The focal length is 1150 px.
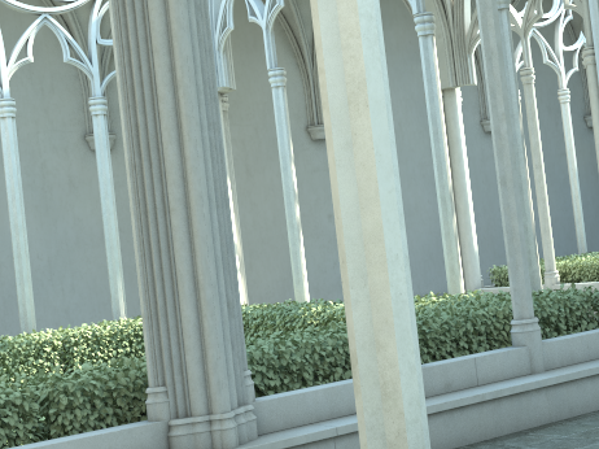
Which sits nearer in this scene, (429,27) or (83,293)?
(429,27)

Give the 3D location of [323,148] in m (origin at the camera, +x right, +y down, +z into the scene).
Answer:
(0.50, -1.55, 23.52)

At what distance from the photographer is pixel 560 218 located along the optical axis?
87.9ft

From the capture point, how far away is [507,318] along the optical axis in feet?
32.0

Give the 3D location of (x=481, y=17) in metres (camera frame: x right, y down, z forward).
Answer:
(1.50, -1.72, 9.39)

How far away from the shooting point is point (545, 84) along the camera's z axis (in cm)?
2688

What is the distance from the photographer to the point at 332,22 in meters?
3.04

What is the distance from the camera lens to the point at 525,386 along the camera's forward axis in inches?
345

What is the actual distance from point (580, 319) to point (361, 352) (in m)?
7.78

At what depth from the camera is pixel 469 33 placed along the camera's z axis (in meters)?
19.2

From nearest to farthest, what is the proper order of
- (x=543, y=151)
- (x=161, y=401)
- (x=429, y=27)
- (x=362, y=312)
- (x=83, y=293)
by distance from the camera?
(x=362, y=312) → (x=161, y=401) → (x=429, y=27) → (x=83, y=293) → (x=543, y=151)

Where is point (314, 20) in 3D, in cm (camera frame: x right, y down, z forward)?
(4, -54, 306)

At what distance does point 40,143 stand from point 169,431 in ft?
45.0

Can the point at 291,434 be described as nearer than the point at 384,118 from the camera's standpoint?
No

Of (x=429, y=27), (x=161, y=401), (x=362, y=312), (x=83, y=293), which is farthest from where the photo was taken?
(x=83, y=293)

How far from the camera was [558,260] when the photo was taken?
1883 cm

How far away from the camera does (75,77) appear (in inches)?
826

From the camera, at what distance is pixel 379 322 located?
3.01 m

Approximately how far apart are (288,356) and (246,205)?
1404 cm

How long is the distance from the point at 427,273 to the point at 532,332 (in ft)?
50.5

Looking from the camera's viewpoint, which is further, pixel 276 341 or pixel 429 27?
pixel 429 27

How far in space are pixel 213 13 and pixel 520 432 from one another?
983 cm

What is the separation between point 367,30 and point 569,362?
7013 millimetres
